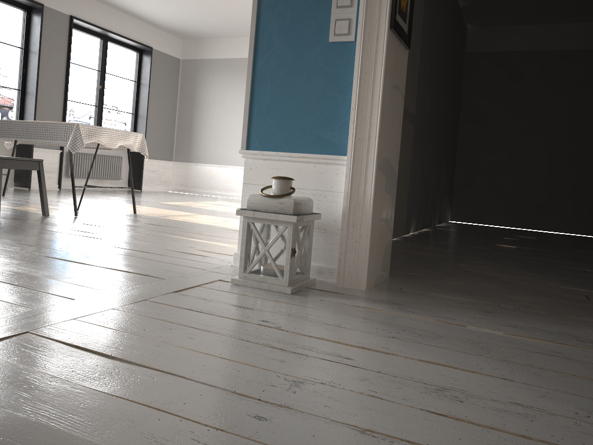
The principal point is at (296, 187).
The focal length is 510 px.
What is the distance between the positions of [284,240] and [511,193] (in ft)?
20.8

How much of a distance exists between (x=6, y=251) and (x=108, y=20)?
678 centimetres

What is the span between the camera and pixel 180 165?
10.1 meters

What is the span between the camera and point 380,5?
7.50 ft

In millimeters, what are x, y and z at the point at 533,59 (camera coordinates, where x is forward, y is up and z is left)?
(7525, 1871, -3483)

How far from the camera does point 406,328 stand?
1.74 m

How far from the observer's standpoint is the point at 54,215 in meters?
4.29

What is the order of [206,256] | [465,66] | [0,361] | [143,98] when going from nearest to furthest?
[0,361]
[206,256]
[465,66]
[143,98]

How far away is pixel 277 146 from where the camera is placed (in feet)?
8.26

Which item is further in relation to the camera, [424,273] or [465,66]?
[465,66]

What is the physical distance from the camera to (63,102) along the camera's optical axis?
7.70m

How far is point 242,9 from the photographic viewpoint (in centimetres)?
792

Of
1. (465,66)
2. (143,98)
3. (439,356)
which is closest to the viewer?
(439,356)

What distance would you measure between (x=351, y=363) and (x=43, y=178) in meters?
3.58

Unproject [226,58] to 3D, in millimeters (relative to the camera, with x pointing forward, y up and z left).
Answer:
(9712, 2437, 1334)

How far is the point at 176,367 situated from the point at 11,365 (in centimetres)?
37

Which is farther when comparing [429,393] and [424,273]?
[424,273]

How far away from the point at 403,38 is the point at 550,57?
19.7 ft

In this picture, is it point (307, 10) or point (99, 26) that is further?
point (99, 26)

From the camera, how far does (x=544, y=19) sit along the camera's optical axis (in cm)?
728

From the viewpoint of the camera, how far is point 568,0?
21.3 feet

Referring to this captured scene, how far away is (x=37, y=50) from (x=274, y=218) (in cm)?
655

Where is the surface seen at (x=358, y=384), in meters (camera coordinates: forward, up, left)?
(1.22, -0.47, -0.15)
